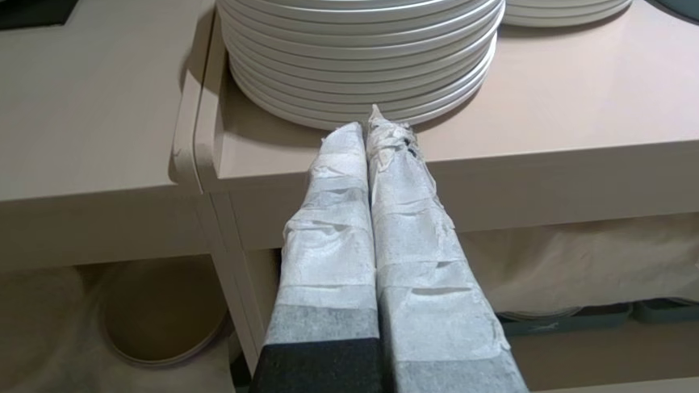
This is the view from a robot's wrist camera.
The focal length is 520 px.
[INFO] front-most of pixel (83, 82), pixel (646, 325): pixel (83, 82)
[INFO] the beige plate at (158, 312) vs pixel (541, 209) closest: pixel (541, 209)
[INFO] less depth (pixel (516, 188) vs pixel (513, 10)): pixel (516, 188)
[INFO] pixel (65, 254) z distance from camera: 43 cm
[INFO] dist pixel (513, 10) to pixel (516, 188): 18 cm
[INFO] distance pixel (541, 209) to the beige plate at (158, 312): 56 cm
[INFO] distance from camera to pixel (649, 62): 46 cm
